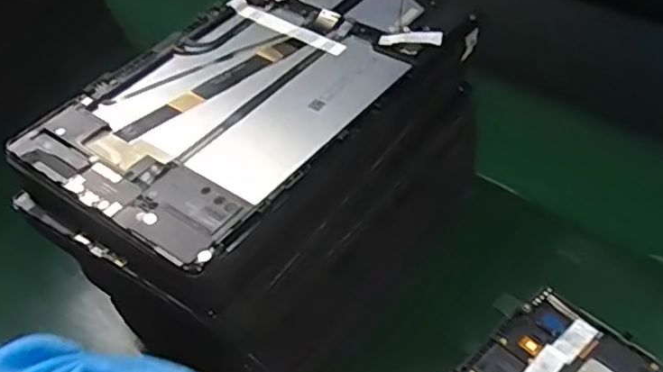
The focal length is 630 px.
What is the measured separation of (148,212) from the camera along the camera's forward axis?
287 mm

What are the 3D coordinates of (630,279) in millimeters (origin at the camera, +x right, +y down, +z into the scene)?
(195, 61, 397)

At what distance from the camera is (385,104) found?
1.105 feet

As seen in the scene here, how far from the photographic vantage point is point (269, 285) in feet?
1.006

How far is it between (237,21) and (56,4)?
297mm

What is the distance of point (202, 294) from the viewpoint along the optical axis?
0.897ft

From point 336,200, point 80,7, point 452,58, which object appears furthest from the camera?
point 80,7

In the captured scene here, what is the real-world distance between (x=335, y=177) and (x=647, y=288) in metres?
0.224

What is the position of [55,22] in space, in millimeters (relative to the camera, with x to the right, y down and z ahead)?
(-263, -155, 630)

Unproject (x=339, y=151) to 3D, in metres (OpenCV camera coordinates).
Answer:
(0.004, -0.017, 0.316)

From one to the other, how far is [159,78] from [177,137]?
0.058 metres

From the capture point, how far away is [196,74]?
0.362 meters

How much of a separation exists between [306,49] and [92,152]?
133mm

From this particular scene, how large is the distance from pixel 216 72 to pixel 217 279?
137mm

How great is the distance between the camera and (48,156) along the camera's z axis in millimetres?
327

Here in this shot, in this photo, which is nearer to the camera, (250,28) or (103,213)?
(103,213)

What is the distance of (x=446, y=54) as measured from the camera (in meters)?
0.368

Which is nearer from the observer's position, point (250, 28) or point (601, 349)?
point (601, 349)

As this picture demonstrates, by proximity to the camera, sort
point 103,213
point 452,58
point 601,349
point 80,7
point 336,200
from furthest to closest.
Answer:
1. point 80,7
2. point 452,58
3. point 336,200
4. point 103,213
5. point 601,349

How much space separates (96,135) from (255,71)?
0.092 m

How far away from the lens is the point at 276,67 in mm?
362

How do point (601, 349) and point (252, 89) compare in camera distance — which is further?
point (252, 89)

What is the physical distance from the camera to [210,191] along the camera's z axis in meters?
0.291
